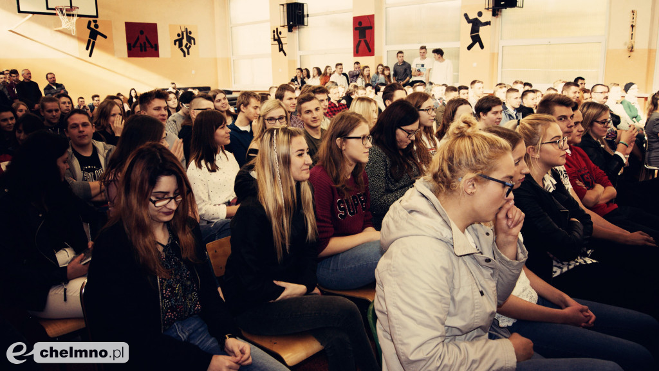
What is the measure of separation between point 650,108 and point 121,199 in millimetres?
6037

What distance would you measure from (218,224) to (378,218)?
104 cm

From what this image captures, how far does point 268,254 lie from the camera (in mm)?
1795

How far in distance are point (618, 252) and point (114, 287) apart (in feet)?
8.50

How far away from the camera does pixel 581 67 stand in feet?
29.8

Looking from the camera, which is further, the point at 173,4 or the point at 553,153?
the point at 173,4

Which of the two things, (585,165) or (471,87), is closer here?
(585,165)

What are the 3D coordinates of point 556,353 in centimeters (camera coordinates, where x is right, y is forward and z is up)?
(84, 164, -62)

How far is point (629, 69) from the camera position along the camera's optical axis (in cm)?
837

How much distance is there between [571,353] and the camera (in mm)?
1631

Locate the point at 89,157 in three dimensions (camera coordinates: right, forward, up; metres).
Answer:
(-1.81, 3.37, 0.21)

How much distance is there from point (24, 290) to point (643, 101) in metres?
9.75

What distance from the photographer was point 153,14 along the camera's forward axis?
14336 millimetres

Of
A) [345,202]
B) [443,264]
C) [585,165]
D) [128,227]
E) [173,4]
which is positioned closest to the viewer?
[443,264]

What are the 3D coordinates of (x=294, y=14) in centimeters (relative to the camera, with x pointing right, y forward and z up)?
(-106, 1340, 515)

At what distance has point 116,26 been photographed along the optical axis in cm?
1363

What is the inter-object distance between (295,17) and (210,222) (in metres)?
11.7

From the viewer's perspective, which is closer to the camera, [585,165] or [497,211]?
[497,211]

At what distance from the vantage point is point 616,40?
334 inches

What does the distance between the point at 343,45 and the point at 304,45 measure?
5.45 feet

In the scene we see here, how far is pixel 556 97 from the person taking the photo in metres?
3.12

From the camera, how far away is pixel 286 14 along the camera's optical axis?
13.7 metres

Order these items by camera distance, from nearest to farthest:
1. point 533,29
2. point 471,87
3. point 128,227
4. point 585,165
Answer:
point 128,227, point 585,165, point 471,87, point 533,29
